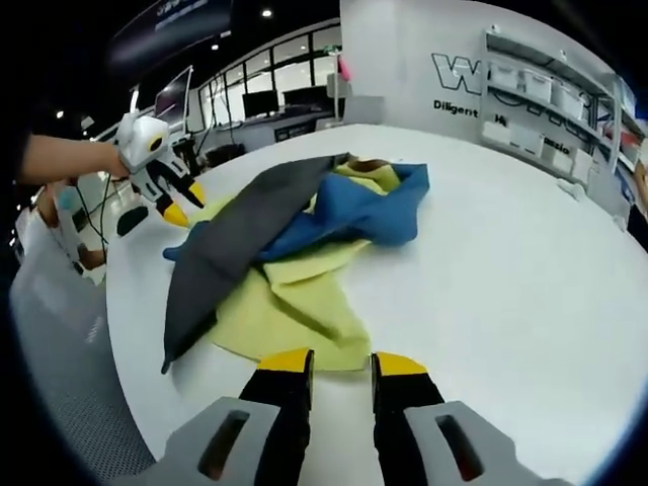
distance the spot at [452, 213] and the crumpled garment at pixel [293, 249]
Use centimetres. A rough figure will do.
22 cm
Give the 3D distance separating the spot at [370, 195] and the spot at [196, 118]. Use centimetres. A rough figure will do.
703 cm
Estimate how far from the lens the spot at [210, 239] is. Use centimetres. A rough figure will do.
19 cm
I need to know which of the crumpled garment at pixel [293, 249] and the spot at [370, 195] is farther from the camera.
the spot at [370, 195]
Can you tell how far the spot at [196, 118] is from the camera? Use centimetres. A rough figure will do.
438 cm
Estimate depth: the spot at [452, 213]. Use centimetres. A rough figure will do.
26 cm
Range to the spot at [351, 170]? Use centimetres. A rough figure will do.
33 cm
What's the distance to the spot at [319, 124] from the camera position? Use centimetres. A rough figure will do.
206 cm
